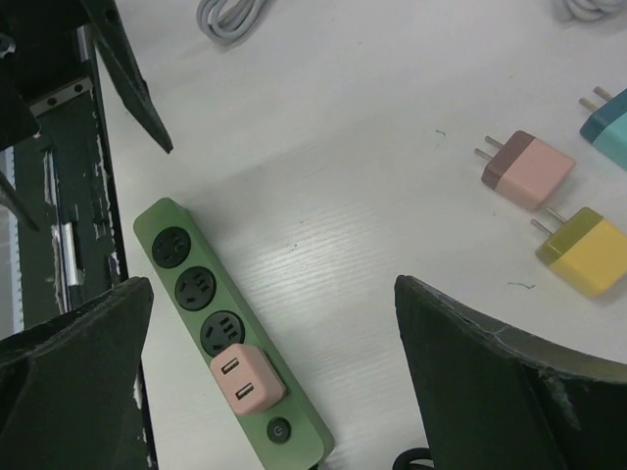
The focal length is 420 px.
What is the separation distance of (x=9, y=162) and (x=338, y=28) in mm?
400

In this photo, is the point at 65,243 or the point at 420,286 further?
the point at 65,243

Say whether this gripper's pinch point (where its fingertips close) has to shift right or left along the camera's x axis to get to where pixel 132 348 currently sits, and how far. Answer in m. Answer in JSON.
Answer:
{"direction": "left", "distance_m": 0.040}

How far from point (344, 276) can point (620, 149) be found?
211 mm

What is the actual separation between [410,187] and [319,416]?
0.192 metres

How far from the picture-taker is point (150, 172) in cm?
41.6

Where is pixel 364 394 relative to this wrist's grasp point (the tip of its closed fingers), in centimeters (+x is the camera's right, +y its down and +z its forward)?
(5.2, 9.9, 16.3)

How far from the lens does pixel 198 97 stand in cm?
43.2

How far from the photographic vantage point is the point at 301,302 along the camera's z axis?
0.343 metres

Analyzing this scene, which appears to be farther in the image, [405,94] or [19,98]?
[405,94]

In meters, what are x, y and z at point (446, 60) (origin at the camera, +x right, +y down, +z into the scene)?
(0.115, -0.153, 0.382)

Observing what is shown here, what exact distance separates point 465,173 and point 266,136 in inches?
7.00

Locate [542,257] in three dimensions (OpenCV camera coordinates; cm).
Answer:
(15.9, 1.5, 30.9)

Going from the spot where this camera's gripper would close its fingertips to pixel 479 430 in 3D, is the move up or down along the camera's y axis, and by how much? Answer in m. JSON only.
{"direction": "down", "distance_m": 0.023}

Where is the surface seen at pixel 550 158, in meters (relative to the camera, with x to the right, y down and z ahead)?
(0.164, -0.054, 0.310)

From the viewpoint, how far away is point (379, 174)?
1.189ft

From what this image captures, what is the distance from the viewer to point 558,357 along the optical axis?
0.082 metres

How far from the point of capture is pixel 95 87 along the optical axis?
47.1 centimetres

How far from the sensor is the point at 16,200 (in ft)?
0.714

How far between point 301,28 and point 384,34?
85 mm

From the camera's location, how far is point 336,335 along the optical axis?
0.329 meters

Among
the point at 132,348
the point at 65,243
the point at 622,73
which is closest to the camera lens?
the point at 132,348

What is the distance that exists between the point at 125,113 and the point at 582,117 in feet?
1.399

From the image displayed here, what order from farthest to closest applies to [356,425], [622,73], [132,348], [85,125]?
[85,125] > [622,73] > [356,425] > [132,348]

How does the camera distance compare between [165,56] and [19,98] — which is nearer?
[19,98]

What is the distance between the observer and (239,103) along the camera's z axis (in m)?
0.417

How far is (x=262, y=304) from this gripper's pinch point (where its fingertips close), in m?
0.207
